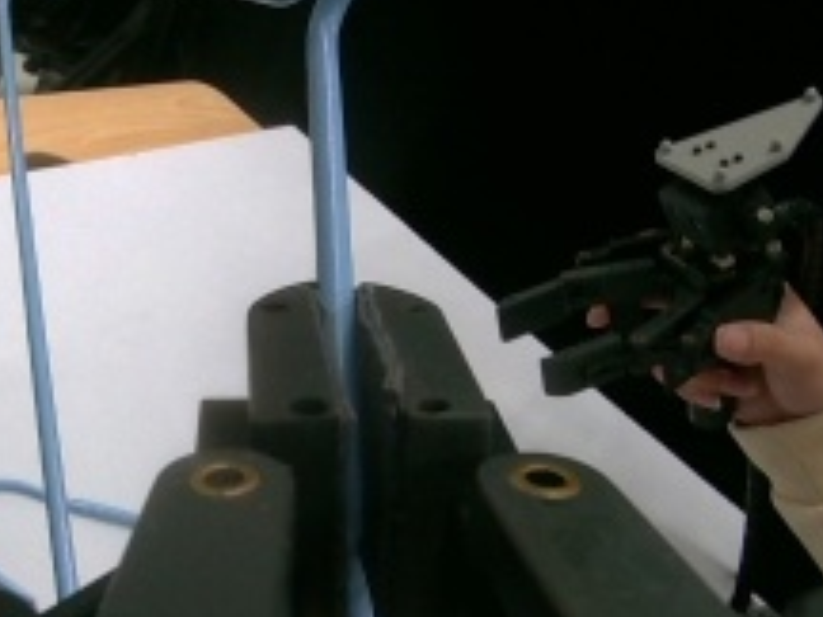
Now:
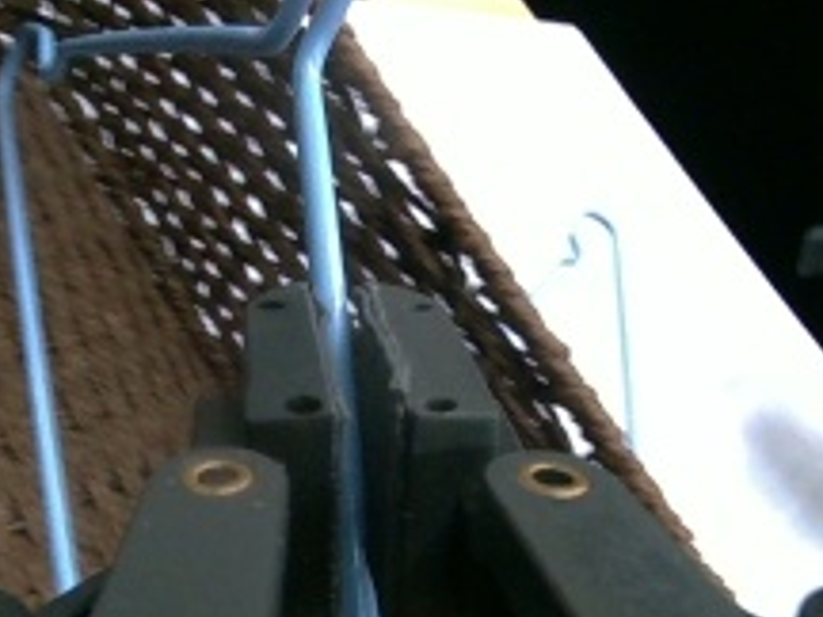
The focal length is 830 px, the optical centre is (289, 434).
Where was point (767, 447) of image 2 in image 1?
hidden
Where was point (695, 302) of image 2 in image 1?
hidden
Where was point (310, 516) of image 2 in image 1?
on the gripper
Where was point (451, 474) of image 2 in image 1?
on the gripper
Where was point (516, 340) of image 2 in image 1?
out of view
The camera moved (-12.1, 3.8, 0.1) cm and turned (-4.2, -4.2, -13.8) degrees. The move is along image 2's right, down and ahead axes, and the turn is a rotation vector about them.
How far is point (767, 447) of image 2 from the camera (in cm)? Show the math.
Match in image 1: hidden, so can't triangulate
Depth ~ 50.6 cm
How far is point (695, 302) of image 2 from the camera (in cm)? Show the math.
Match in image 1: hidden, so can't triangulate
Depth ~ 55.3 cm
